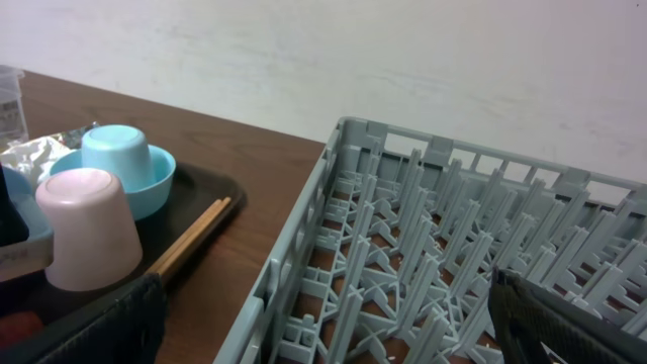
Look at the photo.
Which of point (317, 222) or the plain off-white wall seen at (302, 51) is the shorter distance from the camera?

point (317, 222)

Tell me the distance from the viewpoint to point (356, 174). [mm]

~481 millimetres

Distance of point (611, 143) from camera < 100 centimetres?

yes

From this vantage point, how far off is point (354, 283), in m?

~0.258 metres

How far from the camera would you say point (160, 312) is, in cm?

~9.5 centimetres

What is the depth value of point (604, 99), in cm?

~49.0 centimetres

